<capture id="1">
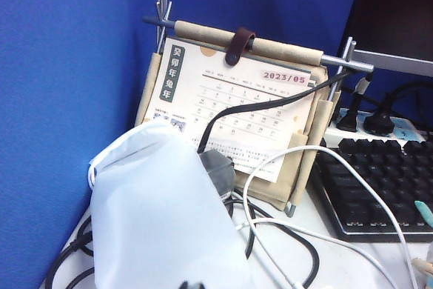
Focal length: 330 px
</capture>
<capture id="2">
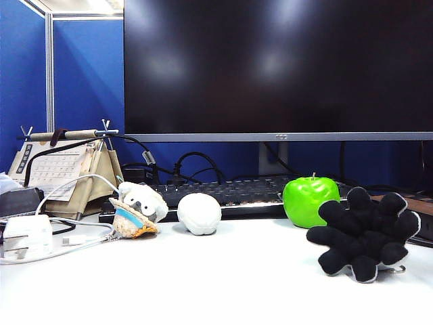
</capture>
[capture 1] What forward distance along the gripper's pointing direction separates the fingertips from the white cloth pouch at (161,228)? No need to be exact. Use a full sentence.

The remaining forward travel before the fingers are even with the white cloth pouch at (161,228) is 112 mm.

